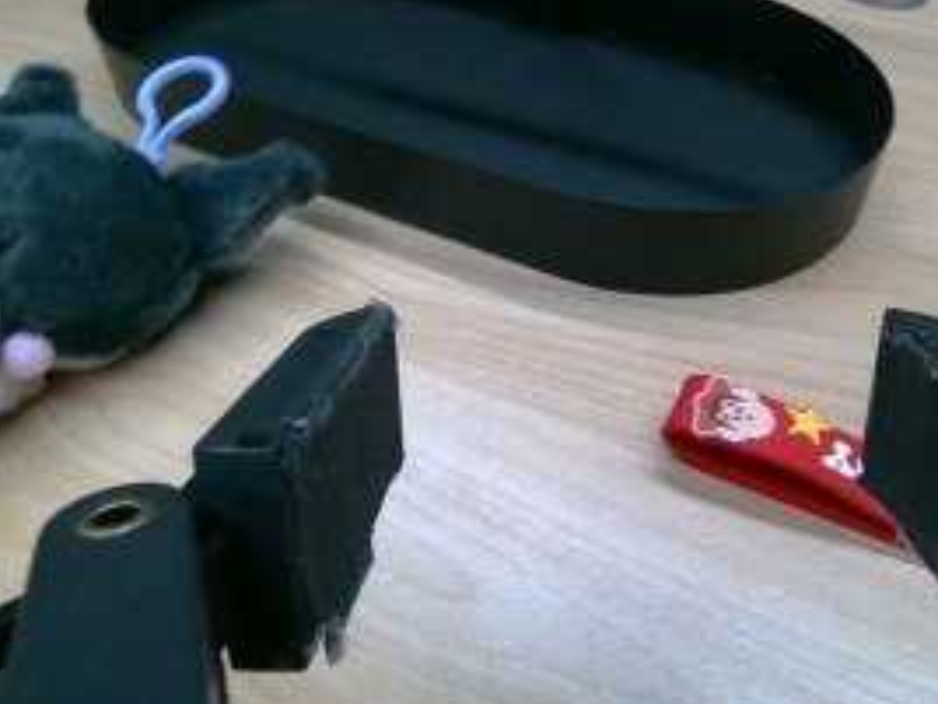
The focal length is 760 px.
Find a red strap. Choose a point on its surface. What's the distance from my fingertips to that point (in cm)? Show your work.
Where the fingertips would meet: pixel (632, 391), depth ≈ 11.2 cm
Red strap: pixel (757, 443), depth ≈ 16.3 cm
Ahead = object depth - fingertip depth = 16.3 - 11.2 = 5.1 cm
Right of the fingertips ≈ 3.1 cm
Down from the fingertips ≈ 1.5 cm
Total distance = √(ahead² + right² + down²) = √(5.1² + 3.1² + 1.5²) = 6.2 cm
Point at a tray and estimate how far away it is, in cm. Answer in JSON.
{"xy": [607, 117], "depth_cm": 28.0}
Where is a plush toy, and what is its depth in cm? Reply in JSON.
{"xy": [29, 250], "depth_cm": 16.0}
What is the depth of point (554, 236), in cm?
20.9
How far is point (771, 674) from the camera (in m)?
0.142
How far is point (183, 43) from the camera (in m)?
0.307
